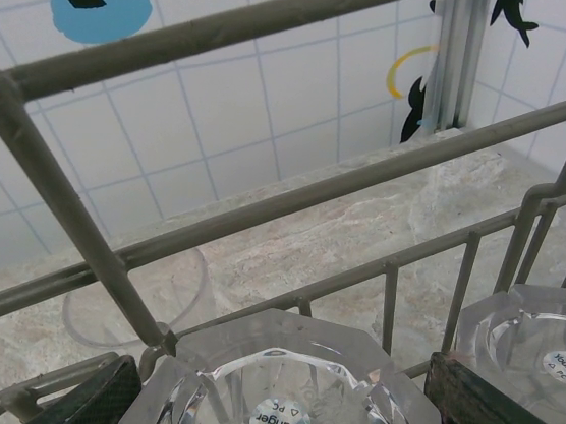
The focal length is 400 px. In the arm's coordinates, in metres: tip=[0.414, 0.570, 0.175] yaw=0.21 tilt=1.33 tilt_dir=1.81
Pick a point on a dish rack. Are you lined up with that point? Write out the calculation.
Dish rack: pixel (250, 212)
Spot straight below the gripper: (282, 376)
Gap right in the picture ≈ -0.001 m
Gap up in the picture ≈ 0.016 m
Picture right, in the arm's axes = (cos(yaw), sin(yaw)) = (cos(0.21), sin(0.21)) = (0.978, 0.208)
Picture up, in the arm's axes = (-sin(yaw), cos(yaw)) = (-0.208, 0.978)
Move = gap right * picture right + gap up * picture up = -0.001 * (0.978, 0.208) + 0.016 * (-0.208, 0.978) = (-0.004, 0.015) m
New position = tip + move = (0.414, 0.570) + (-0.004, 0.015) = (0.410, 0.585) m
Distance to move = sqrt((-0.004)^2 + 0.015^2) = 0.016 m
Lined up (within 0.02 m)? 0.016 < 0.02, so yes
